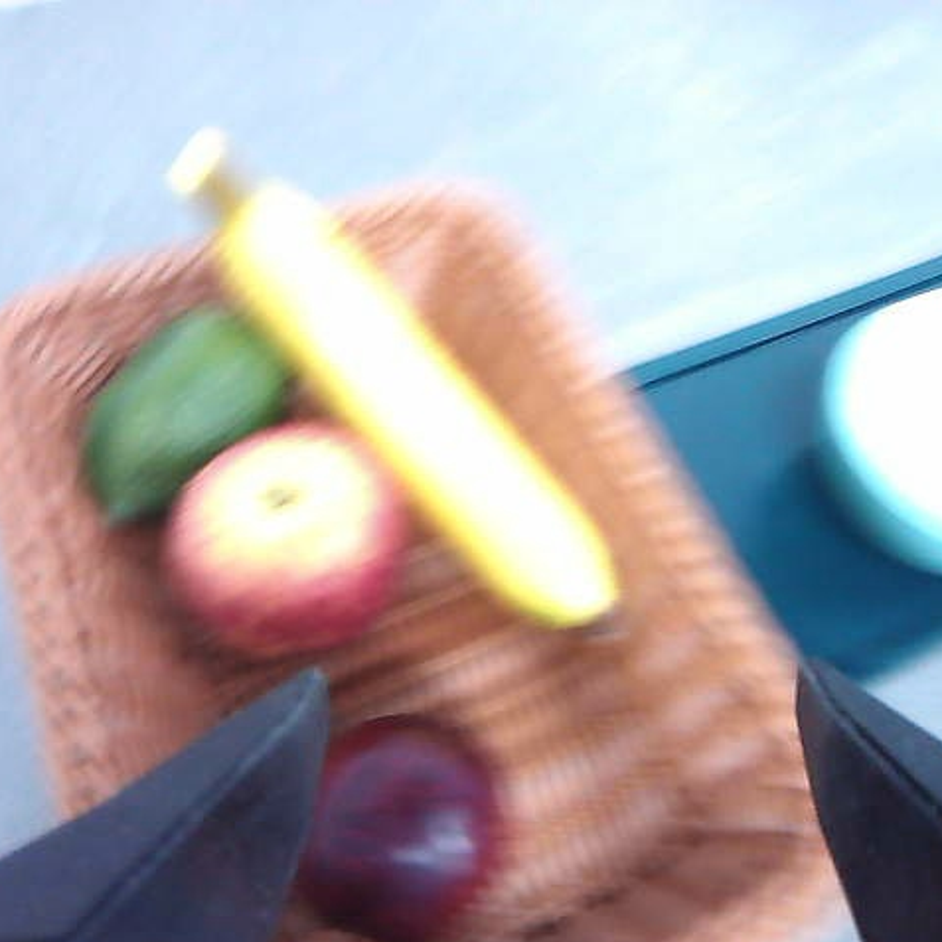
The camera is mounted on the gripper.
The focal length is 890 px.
Between the dark tray at pixel <733, 395> and the dark maroon plum at pixel <399, 858>, the one closer to the gripper's fingertips is the dark maroon plum.
Horizontal side of the basket at pixel <644, 749> where the fingertips appear: left
Sliding the dark tray at pixel <733, 395> over to the basket at pixel <644, 749> would move it in the image in this vertical direction: down.
